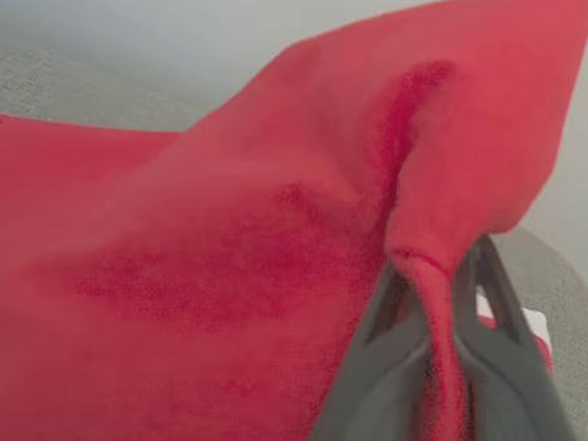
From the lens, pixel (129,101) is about 315 millimetres away.
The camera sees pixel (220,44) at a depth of 434 millimetres.
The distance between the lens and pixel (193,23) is 428 millimetres.
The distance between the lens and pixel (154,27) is 438 millimetres.
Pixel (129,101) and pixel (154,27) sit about 141 millimetres from each other.
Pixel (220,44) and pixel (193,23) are 19 millimetres apart.
